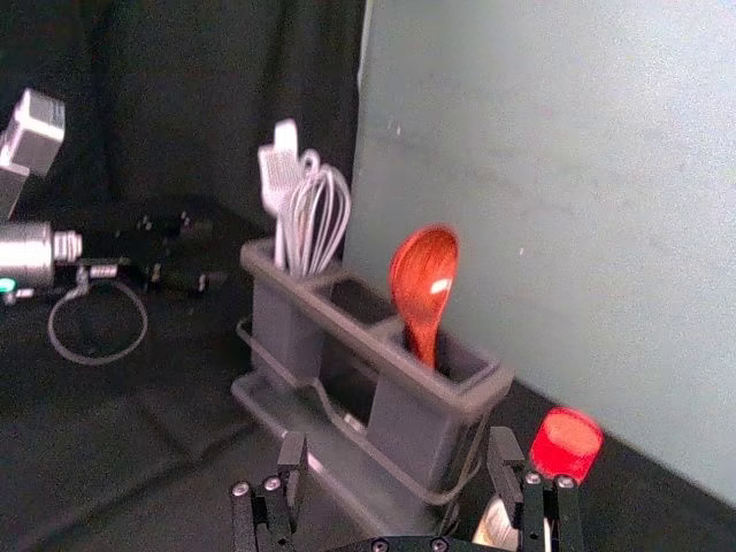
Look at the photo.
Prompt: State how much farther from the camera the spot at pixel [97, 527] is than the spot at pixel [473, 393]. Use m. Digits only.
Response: 0.059

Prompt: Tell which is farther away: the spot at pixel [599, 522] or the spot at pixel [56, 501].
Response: spot at pixel [599, 522]

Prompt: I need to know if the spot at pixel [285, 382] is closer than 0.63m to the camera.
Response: yes

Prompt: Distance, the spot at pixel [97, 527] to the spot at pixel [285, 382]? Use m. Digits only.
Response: 0.168

